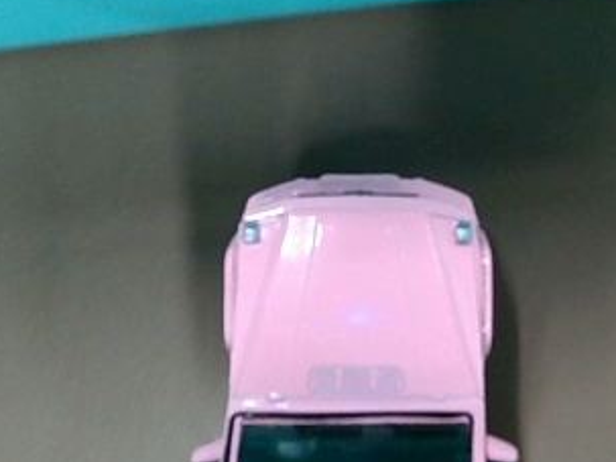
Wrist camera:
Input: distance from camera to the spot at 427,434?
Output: 0.145 m
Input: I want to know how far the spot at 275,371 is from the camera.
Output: 0.155 m
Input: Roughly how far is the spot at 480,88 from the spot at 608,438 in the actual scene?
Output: 0.105 m
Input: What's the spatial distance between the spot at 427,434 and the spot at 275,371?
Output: 0.032 m
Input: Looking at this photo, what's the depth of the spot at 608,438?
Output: 0.215 m
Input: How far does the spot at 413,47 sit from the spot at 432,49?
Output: 0.005 m
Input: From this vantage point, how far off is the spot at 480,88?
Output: 0.216 m
